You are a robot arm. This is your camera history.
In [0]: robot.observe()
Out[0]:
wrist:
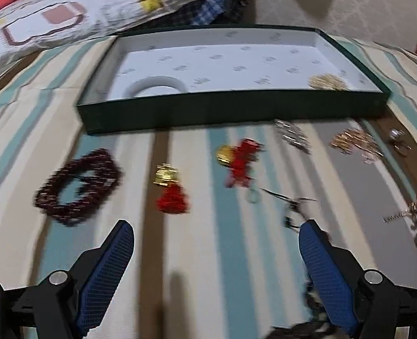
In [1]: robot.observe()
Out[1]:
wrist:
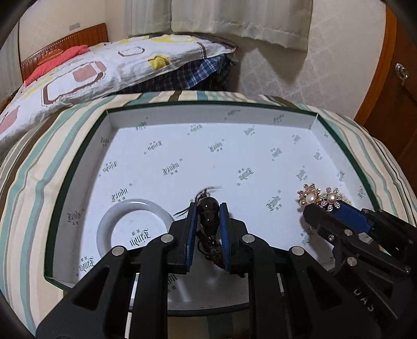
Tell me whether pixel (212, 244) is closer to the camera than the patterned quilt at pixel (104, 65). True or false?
true
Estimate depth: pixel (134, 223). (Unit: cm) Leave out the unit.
12.2
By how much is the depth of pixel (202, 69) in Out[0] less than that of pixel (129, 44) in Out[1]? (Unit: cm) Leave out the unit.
25.8
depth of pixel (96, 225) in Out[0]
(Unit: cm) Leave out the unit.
17.1
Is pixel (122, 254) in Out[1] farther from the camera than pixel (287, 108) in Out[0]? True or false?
false
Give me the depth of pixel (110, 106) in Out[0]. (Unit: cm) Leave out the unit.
21.7
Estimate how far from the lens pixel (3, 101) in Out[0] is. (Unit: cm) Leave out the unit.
29.8
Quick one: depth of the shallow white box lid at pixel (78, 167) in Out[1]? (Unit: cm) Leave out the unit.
12.4
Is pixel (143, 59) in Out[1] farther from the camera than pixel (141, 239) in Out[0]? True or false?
true
